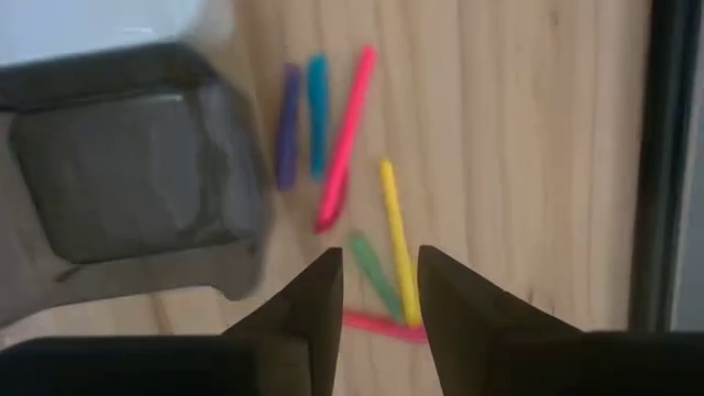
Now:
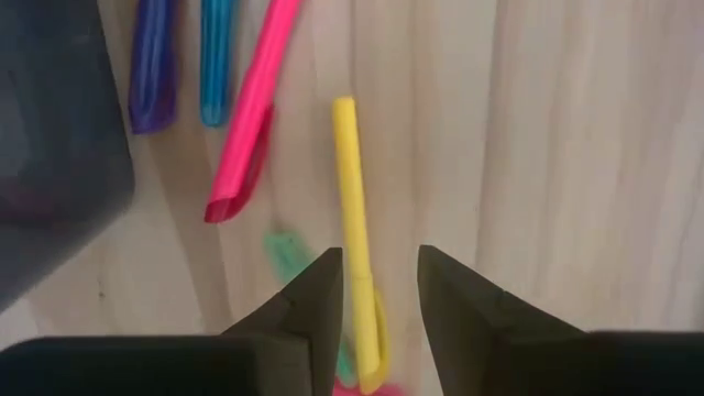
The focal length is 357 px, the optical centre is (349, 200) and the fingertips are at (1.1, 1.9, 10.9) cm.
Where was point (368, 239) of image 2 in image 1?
[404, 237]
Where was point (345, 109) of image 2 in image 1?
[385, 166]
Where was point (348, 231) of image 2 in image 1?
[392, 233]
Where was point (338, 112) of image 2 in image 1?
[382, 168]
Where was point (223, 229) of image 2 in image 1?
[324, 237]
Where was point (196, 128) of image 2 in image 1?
[308, 183]
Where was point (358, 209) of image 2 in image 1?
[398, 221]
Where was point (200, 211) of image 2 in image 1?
[310, 229]
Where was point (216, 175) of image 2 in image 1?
[318, 208]
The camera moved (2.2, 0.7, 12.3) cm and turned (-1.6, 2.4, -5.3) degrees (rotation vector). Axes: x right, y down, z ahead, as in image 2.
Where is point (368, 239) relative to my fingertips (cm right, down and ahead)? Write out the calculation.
Same point in image 1: (404, 237)
Lens distortion: small, but the parallax is too slight for a reliable depth
Depth ≈ 16.4 cm
Right of the camera = (x − centre x) × depth ÷ focal length = (368 − 349) × 16.4 ÷ 357 = 0.9 cm
Down from the camera = (y − centre y) × depth ÷ focal length = (239 − 200) × 16.4 ÷ 357 = 1.8 cm
From the fingertips = (right, down, depth) − fingertips = (0.9, 1.8, 16.4) − (1.1, 1.9, 10.9) = (-0.2, -0.1, 5.5) cm
Would closing now pinch that exact spot? no
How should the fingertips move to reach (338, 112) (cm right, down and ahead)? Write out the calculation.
Same point in image 1: (382, 168)
Lens distortion: small
Without the rotation = (382, 168) rotated by (1.6, -2.4, 5.3) degrees = (370, 161)
Disparity in y = 161 − 112 = 49 px
Pixels from centre = 161 − 200 = -39 px
Depth = (focal length × move down − pixels from centre × move ahead) ÷ disparity = (357 × 0.7 − (-39) × 12.3) ÷ 49 = (249.9 − (-479.7)) ÷ 49 = 729.6 ÷ 49 = 14.9 cm
Right of the camera = (x − centre x) × depth ÷ focal length = (338 − 349) × 14.9 ÷ 357 = -0.5 cm
Down from the camera = (y − centre y) × depth ÷ focal length = (112 − 200) × 14.9 ÷ 357 = -3.7 cm
From the fingertips = (right, down, depth) − fingertips = (-0.5, -3.7, 14.9) − (1.1, 1.9, 10.9) = (-1.6, -5.6, 4.0) cm
Would closing now pinch that exact spot? no
